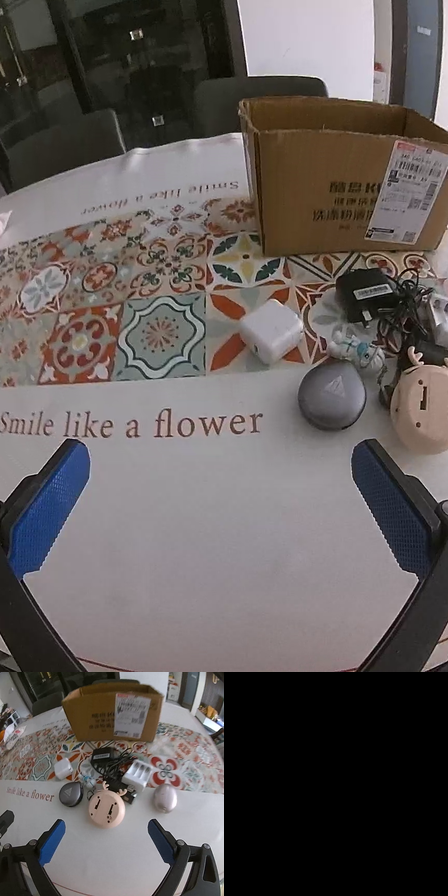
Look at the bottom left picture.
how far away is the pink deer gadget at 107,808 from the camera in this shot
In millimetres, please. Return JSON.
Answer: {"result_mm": 179}
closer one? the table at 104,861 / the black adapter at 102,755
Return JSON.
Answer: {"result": "table"}
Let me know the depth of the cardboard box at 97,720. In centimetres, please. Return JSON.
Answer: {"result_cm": 22.9}
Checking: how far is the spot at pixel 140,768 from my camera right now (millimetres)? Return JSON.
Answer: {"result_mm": 239}
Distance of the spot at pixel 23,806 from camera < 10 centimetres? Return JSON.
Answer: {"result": false}
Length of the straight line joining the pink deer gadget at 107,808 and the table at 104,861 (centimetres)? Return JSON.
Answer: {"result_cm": 11.0}
